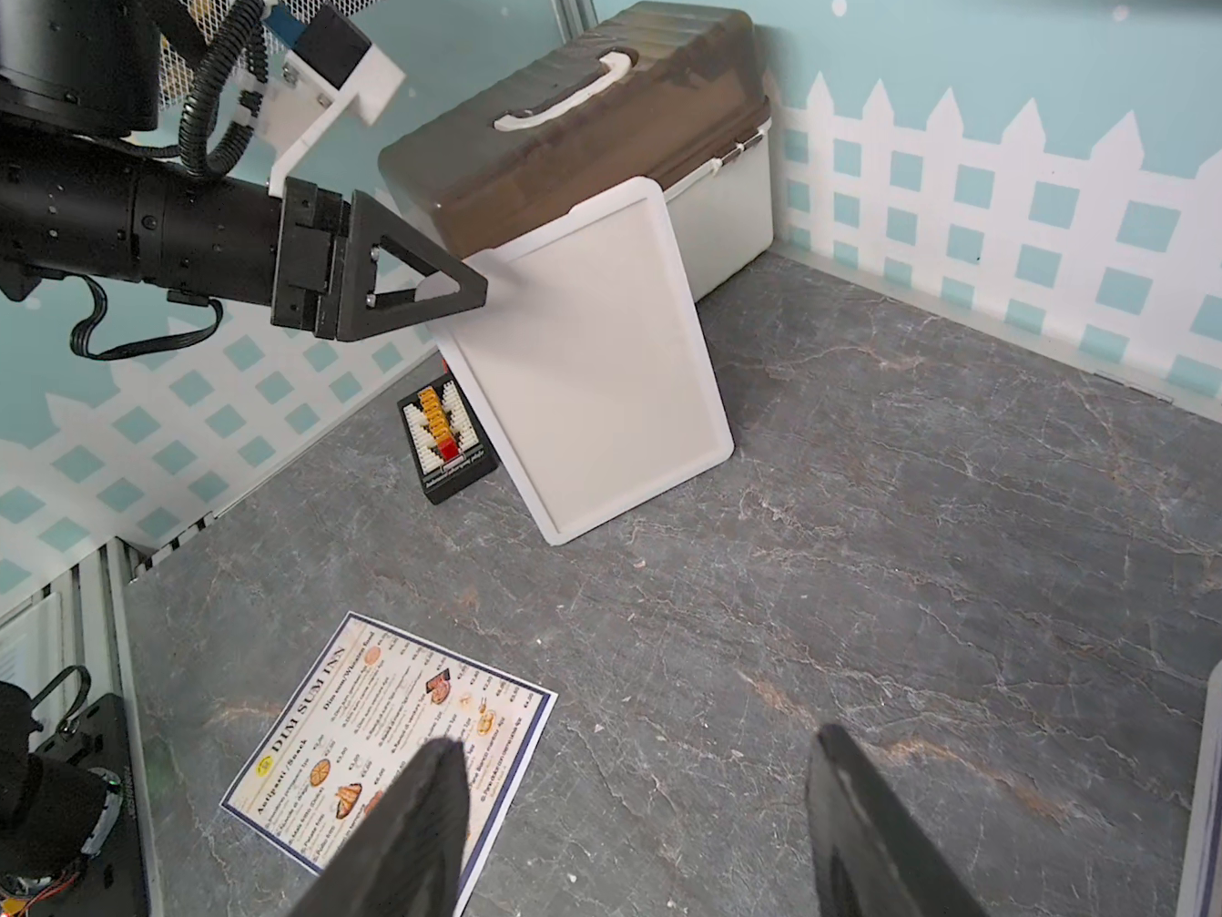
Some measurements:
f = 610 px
Quick one: the thin white narrow rack at pixel x=599, y=361 wider than 30 centimeters? Yes or no?
No.
Compared to the menus at pixel x=392, y=739, is the thin white narrow rack at pixel x=599, y=361 down or up on screen?
Up.
On the image's horizontal axis, does the menus at pixel x=392, y=739 fall left or right of the thin white narrow rack at pixel x=599, y=361?
Left.
